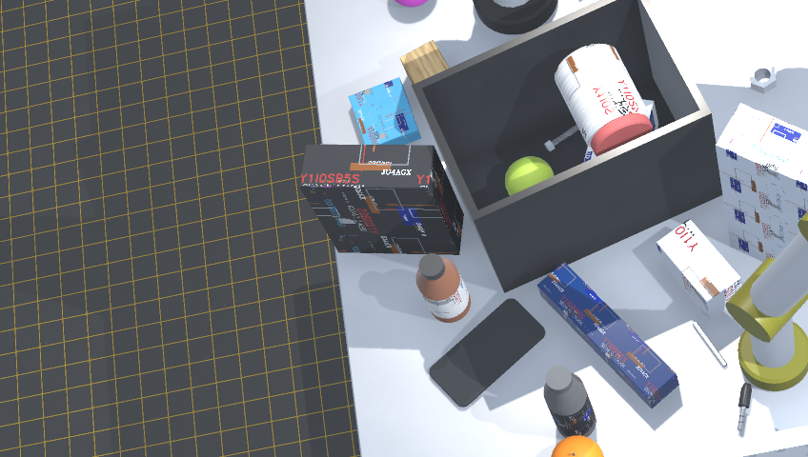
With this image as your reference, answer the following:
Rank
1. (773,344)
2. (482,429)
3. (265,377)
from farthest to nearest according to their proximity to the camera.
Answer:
1. (265,377)
2. (482,429)
3. (773,344)

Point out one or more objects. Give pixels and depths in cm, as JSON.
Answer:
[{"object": "bottle", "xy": [569, 403], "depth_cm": 223.5}, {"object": "jar", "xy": [602, 97], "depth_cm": 227.2}]

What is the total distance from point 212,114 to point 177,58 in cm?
14.0

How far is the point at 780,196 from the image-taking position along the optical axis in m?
2.176

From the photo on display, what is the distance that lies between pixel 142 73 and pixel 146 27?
9.7 cm

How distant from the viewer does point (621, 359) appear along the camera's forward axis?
2.329m

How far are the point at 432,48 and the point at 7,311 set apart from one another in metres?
1.136

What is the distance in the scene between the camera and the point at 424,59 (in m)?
2.546

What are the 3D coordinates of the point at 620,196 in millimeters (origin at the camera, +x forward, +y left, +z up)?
(2332, -259, 38)

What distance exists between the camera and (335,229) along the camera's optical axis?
2444 millimetres

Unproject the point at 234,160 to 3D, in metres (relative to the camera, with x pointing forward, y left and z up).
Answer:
(3.374, 0.293, 0.118)

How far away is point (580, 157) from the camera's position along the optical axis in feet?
8.176

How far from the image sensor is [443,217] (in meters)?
2.379

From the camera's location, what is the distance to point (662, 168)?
231.1 centimetres

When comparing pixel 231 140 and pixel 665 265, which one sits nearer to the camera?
pixel 665 265

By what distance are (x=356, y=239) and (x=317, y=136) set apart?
0.915 meters

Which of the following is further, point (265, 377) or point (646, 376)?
point (265, 377)

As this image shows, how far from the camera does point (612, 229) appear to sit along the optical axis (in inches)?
94.49
